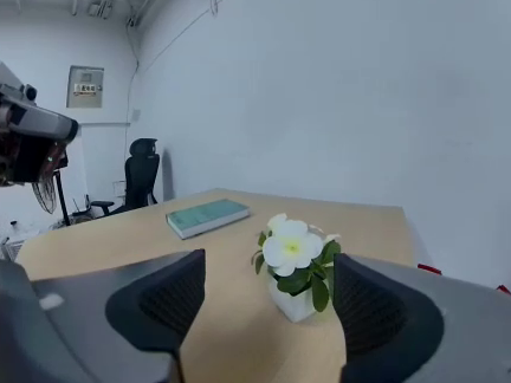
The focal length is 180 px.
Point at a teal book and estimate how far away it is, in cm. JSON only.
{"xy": [188, 222], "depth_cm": 49.9}
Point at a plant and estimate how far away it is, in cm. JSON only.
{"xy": [298, 259], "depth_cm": 18.7}
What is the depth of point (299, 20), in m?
0.706
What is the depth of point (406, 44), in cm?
48.2
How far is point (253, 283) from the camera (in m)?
0.290
